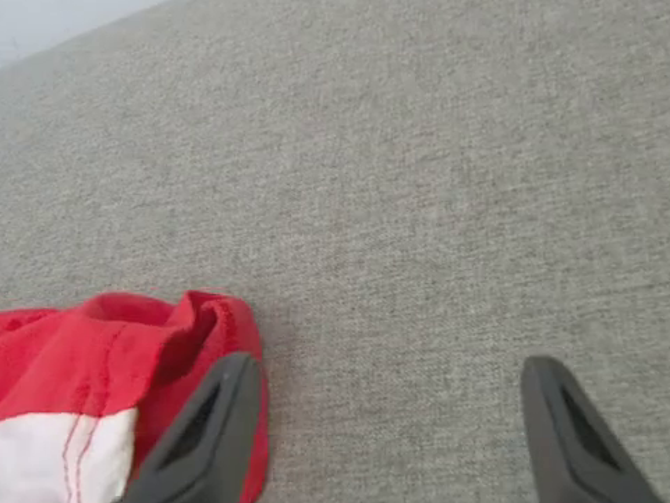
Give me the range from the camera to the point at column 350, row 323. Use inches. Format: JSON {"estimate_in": 7.2}
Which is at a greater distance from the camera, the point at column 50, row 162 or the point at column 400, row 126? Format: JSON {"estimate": "point at column 50, row 162"}
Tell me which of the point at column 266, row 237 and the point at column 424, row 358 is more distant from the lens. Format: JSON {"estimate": "point at column 266, row 237"}
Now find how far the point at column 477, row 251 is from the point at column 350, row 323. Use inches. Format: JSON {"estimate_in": 1.5}
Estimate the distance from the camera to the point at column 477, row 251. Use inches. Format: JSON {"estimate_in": 7.1}
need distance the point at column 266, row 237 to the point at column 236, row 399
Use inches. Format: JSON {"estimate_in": 4.9}
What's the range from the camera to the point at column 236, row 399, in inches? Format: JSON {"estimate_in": 3.8}
